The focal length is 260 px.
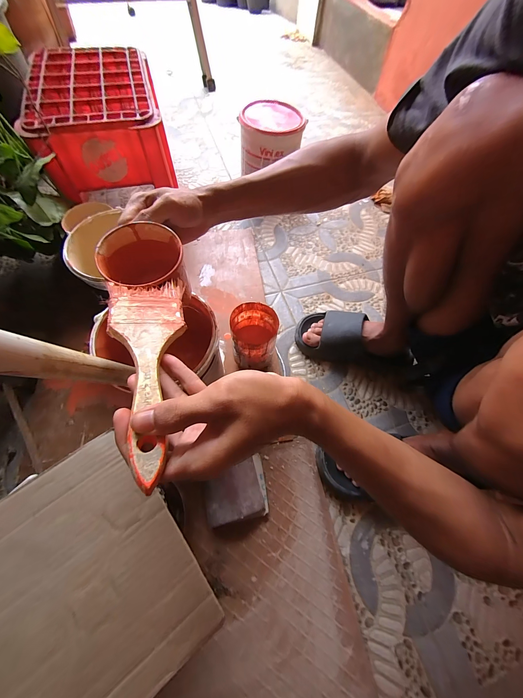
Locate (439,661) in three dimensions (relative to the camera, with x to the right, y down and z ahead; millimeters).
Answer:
(264, 463, 385)

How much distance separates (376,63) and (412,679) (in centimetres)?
204.0

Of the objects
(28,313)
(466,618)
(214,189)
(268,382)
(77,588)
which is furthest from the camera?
(28,313)

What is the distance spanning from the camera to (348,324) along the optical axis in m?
0.536

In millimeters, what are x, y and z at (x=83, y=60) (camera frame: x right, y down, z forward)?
(-431, -696, 628)

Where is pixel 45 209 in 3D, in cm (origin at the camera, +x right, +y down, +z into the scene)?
(-42.5, -27.5, 51.1)

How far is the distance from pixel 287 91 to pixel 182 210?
1355 millimetres

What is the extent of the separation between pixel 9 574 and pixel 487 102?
0.569m

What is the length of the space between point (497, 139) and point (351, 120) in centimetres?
122.3

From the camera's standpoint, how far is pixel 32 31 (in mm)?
765

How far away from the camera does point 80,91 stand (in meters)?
0.567

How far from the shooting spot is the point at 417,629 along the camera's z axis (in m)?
0.399

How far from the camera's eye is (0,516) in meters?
0.268

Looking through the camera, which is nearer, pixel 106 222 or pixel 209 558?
pixel 209 558

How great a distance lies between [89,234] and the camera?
48.4cm

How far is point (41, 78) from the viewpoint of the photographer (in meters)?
0.590

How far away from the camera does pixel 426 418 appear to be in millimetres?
550

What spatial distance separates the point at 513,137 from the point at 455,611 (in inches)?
24.49

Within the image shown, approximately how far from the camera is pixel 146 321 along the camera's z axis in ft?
0.742

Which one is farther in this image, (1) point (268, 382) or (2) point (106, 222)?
(2) point (106, 222)

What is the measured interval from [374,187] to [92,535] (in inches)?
21.93

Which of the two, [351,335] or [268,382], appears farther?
[351,335]

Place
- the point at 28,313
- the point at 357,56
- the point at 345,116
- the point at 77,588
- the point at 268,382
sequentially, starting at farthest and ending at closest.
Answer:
the point at 357,56
the point at 345,116
the point at 28,313
the point at 77,588
the point at 268,382
